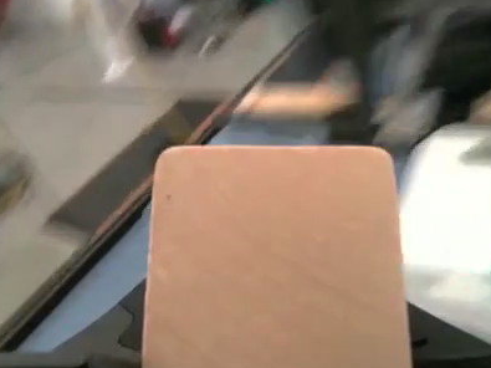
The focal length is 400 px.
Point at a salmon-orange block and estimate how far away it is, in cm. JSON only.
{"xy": [274, 274], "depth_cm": 6.0}
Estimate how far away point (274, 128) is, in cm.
53.8
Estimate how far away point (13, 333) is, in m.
0.450
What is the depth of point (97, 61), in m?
4.398
